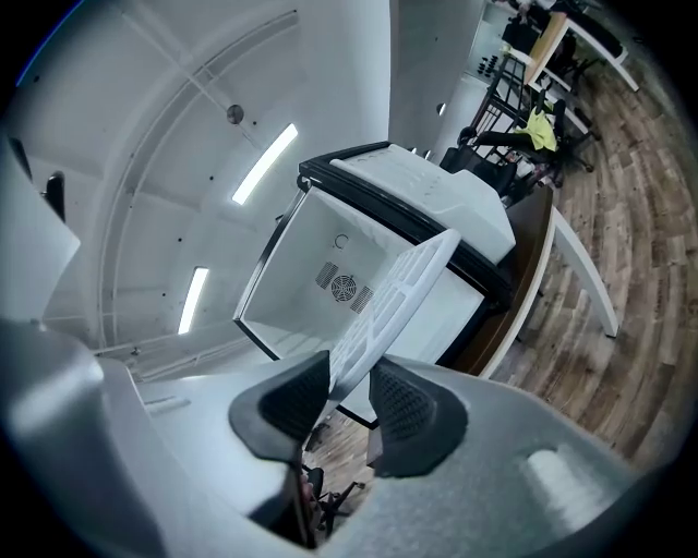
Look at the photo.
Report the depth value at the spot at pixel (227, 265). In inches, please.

100.3

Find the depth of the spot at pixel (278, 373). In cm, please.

7.0

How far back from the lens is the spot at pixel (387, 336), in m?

0.087

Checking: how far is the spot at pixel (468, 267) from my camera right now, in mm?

232

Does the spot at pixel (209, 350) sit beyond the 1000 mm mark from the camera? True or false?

true

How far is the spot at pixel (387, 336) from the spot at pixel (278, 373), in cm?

6.0

